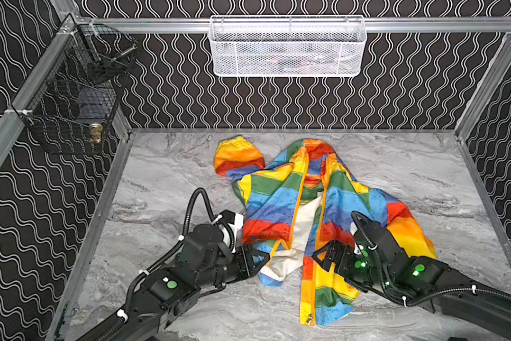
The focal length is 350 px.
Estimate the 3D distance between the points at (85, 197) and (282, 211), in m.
0.572
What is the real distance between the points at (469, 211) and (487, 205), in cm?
10.1
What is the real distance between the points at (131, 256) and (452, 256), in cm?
85.0
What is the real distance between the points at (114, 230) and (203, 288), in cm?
43.2
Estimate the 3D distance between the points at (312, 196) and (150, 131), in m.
0.622
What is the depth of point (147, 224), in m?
0.996
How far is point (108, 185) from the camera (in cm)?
114.1
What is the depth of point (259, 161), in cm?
111.0
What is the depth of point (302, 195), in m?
1.020
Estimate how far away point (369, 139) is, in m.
1.206
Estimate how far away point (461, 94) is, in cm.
114.9
